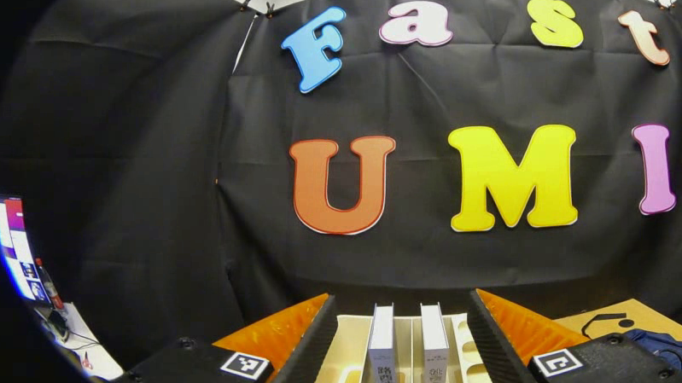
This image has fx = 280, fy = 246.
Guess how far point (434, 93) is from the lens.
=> 59.2 cm
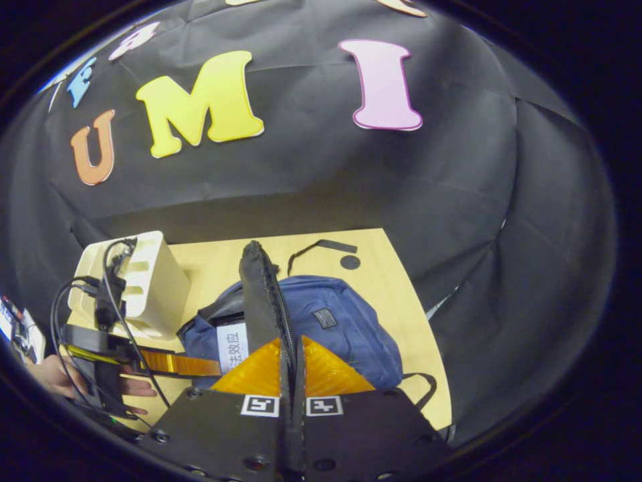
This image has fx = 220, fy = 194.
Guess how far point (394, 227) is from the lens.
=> 67.3 cm
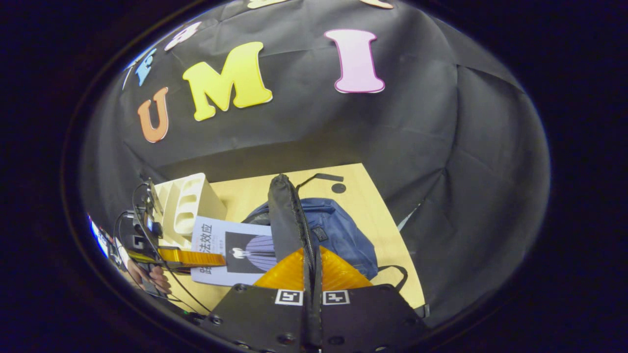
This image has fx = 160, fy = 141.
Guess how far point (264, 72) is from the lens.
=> 38.5 cm
